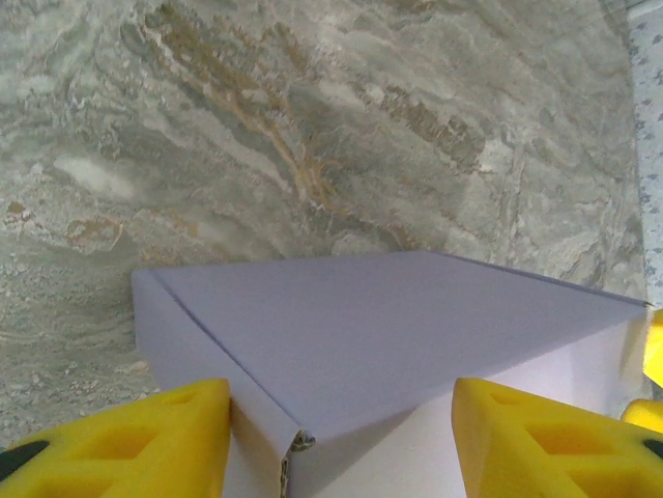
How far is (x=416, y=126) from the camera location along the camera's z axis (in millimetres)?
312

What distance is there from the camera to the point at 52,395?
0.573 feet

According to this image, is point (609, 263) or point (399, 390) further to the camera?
point (609, 263)

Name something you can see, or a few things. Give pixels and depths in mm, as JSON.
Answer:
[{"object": "box", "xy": [394, 332], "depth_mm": 138}]

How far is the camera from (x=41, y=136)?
0.573 feet

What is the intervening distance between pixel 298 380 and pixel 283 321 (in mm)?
42

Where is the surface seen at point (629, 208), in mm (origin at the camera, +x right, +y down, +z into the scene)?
(403, -57, 553)

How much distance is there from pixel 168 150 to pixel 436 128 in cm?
21.0

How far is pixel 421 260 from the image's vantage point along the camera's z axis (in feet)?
0.883

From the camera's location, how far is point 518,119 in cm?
39.5

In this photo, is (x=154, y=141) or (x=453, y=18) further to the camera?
(x=453, y=18)

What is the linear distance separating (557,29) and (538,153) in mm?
154

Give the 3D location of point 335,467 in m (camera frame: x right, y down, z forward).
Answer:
(0.000, 0.046, 0.085)

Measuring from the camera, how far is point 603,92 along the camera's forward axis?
1.688 feet

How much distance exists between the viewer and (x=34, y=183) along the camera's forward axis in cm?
17.3

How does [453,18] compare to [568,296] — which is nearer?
[568,296]

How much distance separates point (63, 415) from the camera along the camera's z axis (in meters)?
0.177

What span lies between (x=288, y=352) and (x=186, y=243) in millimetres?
118
